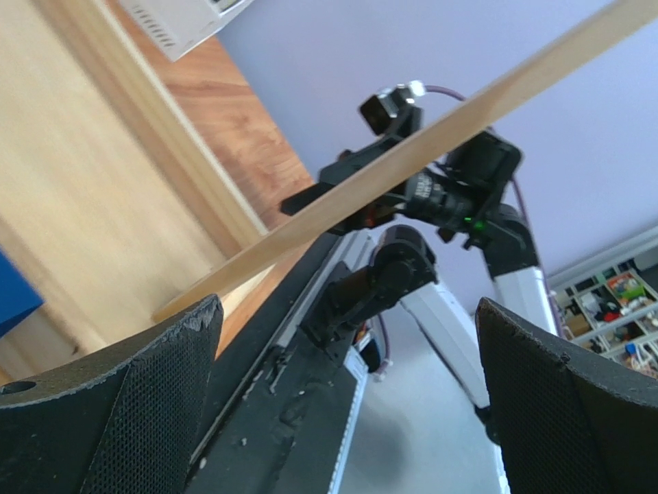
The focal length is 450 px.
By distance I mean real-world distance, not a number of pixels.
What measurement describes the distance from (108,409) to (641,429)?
0.286 ft

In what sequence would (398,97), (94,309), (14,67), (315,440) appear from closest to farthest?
1. (94,309)
2. (14,67)
3. (315,440)
4. (398,97)

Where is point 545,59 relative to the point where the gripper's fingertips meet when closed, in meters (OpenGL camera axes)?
(0.103, 0.115, -0.070)

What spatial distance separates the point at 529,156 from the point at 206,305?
762 mm

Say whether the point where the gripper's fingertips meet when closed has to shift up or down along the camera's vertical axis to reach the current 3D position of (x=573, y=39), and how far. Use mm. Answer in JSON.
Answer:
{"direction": "up", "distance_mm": 123}

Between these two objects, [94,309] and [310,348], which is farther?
[310,348]

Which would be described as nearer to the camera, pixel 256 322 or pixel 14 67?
pixel 14 67

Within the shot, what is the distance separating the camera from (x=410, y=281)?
20.18 inches

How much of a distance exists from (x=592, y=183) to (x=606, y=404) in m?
0.808

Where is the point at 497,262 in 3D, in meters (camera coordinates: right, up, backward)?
(0.189, -0.017, -0.489)

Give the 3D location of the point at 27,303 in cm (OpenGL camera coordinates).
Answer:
(-12.4, -2.3, -18.7)

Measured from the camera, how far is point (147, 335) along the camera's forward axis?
0.110 m

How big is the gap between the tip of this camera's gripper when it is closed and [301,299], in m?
0.395

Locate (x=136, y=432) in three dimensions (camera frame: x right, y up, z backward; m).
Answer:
(-0.039, -0.038, -0.091)

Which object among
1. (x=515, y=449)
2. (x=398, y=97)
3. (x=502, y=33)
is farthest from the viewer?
(x=502, y=33)

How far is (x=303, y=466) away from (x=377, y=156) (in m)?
0.280

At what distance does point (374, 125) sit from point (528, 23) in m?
0.409

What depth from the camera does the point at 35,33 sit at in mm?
383

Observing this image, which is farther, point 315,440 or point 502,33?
point 502,33

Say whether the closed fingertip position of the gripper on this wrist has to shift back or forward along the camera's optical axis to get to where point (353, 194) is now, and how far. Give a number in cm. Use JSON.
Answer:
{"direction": "forward", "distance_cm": 11.4}

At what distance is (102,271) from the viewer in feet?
1.036

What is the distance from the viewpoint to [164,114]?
1.345 feet

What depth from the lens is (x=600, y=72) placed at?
705 millimetres

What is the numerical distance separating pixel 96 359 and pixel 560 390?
9.6 cm

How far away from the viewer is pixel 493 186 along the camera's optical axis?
0.474m

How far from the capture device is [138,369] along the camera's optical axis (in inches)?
3.65

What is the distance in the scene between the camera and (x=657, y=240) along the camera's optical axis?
2.417ft
